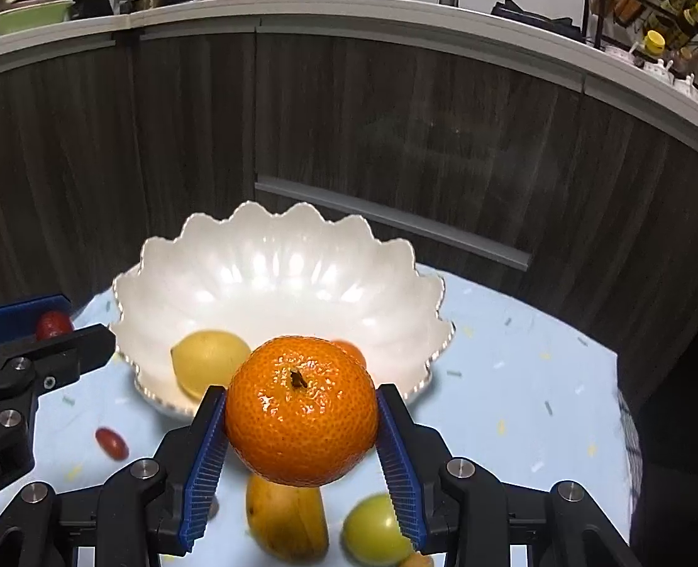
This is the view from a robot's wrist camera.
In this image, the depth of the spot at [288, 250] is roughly 17 inches.
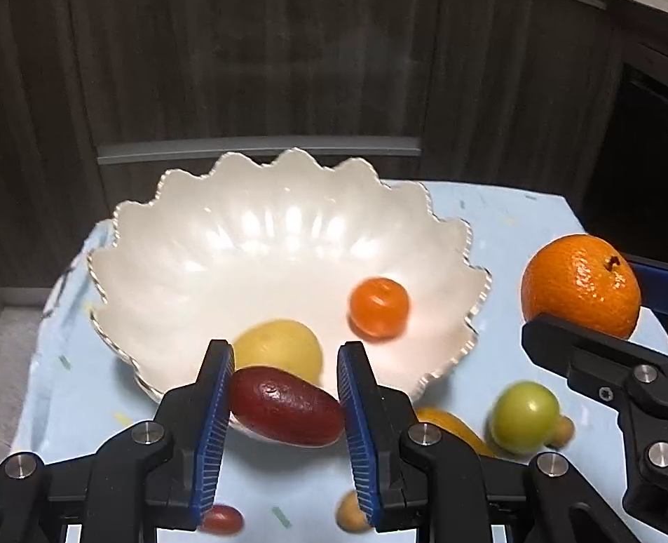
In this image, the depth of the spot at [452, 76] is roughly 26 inches.
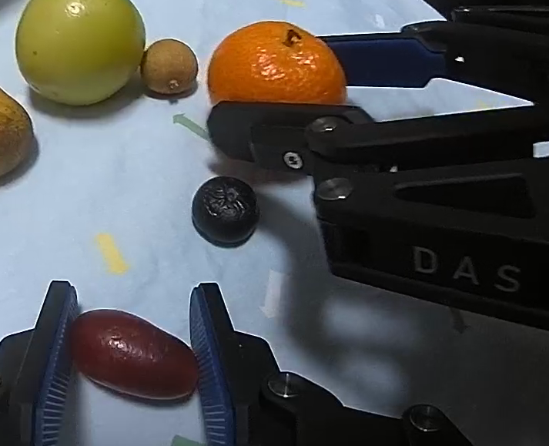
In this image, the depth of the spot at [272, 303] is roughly 5 inches.
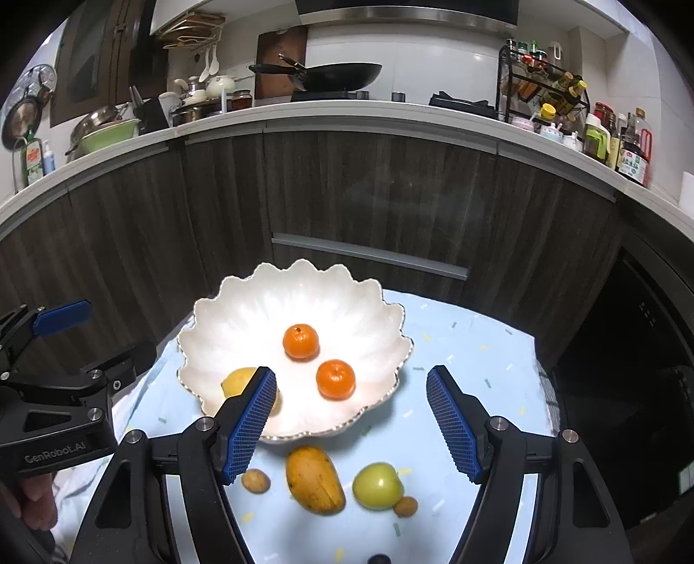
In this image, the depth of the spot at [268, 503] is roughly 8 inches.
